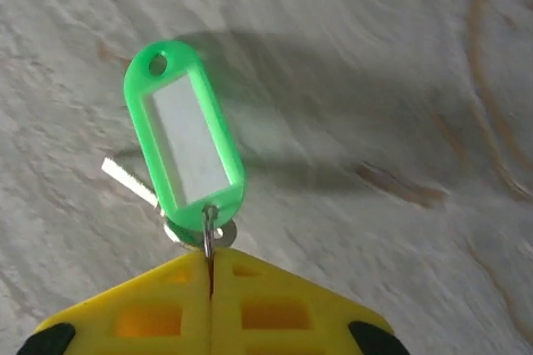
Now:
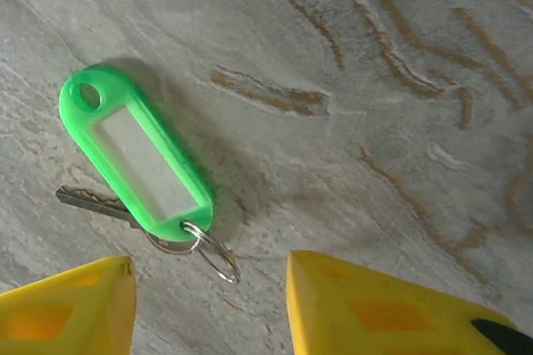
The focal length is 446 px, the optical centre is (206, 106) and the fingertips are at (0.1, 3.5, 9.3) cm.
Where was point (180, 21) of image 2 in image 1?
[341, 122]
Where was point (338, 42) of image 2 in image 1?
[462, 154]
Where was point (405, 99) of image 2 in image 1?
[506, 202]
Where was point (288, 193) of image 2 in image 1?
[398, 278]
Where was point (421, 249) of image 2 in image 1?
[504, 336]
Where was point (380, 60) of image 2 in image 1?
[491, 171]
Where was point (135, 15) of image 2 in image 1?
[303, 111]
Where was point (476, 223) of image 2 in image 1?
out of view
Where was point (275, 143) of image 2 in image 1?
[396, 231]
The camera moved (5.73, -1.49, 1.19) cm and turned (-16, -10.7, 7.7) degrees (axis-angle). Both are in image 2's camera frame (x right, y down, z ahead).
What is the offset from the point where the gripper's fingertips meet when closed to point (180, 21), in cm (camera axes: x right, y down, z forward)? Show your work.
In image 1: (341, 122)
Lens distortion: small
Corrected for the turn = (341, 122) rotated by (16, 10.7, -7.7) degrees = (438, -36)
Disparity in x = 438 - 180 = 258 px
Pixels from centre = 438 - 206 = 232 px
Depth = (focal length · move right - pixels from centre · move ahead) / disparity = (446 · 5.73 - 232 · 1.19) / 258 = (2555.58 - 276.08) / 258 = 2279.5 / 258 = 8.8 cm
Right of the camera = (x - centre x) · depth / focal length = (180 - 206) · 8.8 / 446 = -0.5 cm
Down from the camera = (y - centre y) · depth / focal length = (21 - 106) · 8.8 / 446 = -1.7 cm
From the fingertips = (right, down, depth) - fingertips = (-0.5, -1.7, 8.8) - (0.1, 3.5, 9.3) = (-0.6, -5.2, -0.5) cm
Between the fingers? no
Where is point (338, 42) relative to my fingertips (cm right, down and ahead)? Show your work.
In image 1: (462, 154)
Lens distortion: small
Corrected for the turn = (462, 154) rotated by (16, 10.7, -7.7) degrees = (591, -21)
Disparity in x = 591 - 338 = 253 px
Pixels from centre = 591 - 206 = 385 px
Depth = (focal length · move right - pixels from centre · move ahead) / disparity = (446 · 5.73 - 385 · 1.19) / 253 = (2555.58 - 458.15) / 253 = 2097.43 / 253 = 8.3 cm
Right of the camera = (x - centre x) · depth / focal length = (338 - 206) · 8.3 / 446 = 2.5 cm
Down from the camera = (y - centre y) · depth / focal length = (42 - 106) · 8.3 / 446 = -1.2 cm
From the fingertips = (right, down, depth) - fingertips = (2.5, -1.2, 8.3) - (0.1, 3.5, 9.3) = (2.4, -4.7, -1.0) cm
Between the fingers? no
